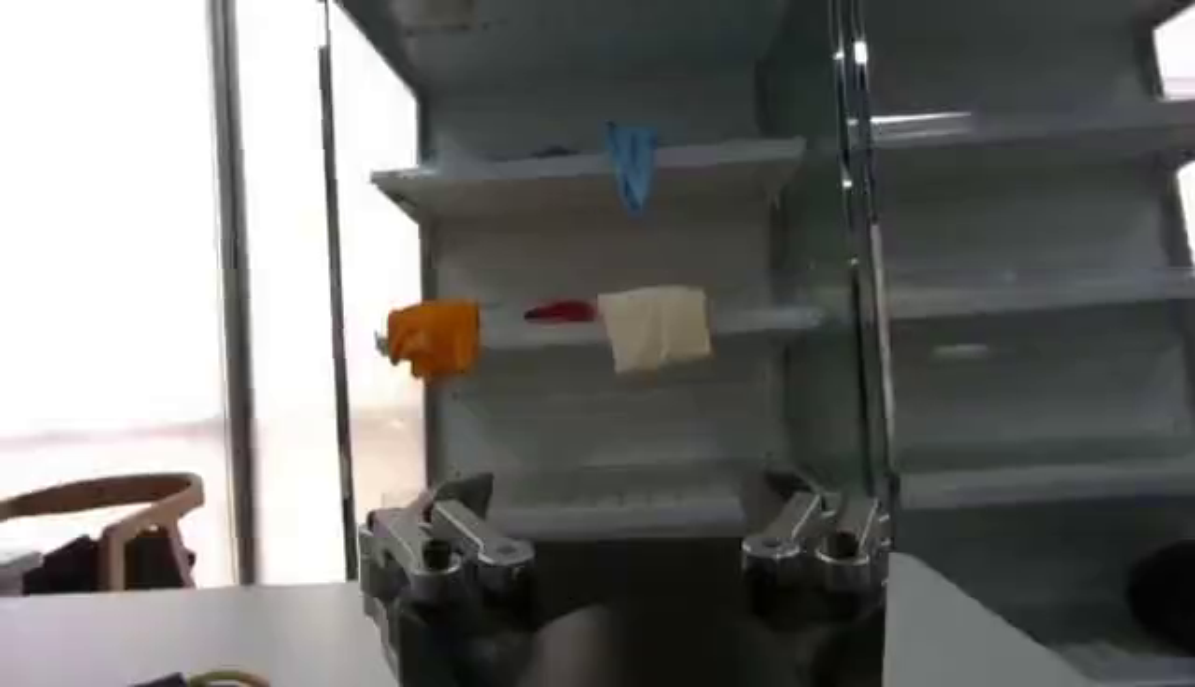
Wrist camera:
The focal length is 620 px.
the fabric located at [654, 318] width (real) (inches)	7.6
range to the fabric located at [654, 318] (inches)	47.2
